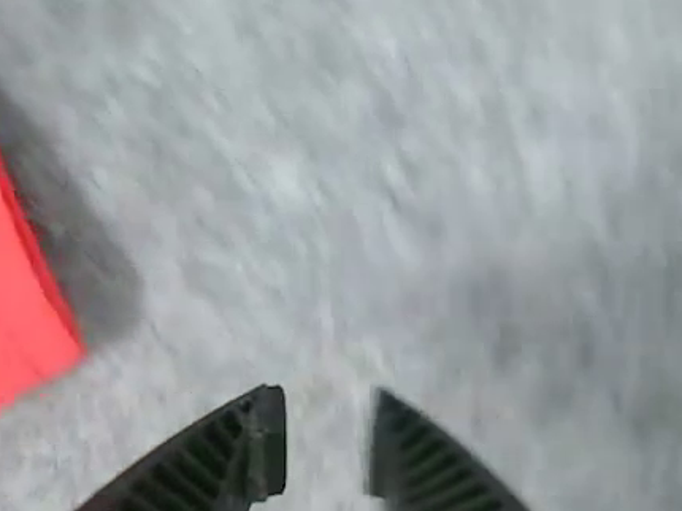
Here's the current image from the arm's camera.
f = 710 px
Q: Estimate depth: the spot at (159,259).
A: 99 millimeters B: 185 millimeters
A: B
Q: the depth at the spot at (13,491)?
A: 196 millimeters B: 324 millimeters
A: A
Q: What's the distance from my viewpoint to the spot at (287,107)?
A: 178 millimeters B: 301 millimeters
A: A
